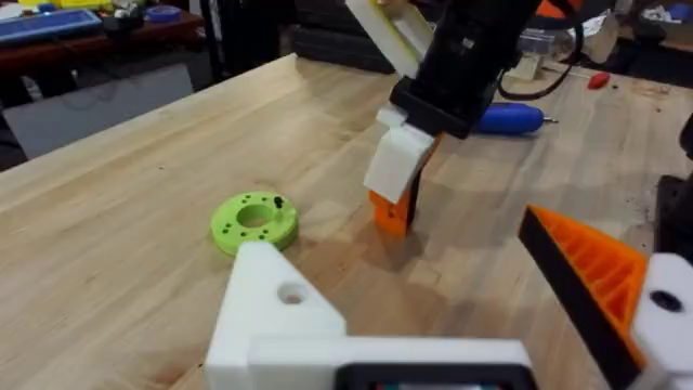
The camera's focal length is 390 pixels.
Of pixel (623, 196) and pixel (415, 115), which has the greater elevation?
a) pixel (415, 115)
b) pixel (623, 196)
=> a)
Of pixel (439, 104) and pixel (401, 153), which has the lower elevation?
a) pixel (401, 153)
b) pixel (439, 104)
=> a)
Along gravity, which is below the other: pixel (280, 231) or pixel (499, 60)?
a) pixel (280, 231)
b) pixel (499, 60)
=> a)
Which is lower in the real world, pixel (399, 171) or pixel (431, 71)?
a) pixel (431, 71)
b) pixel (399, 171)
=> b)
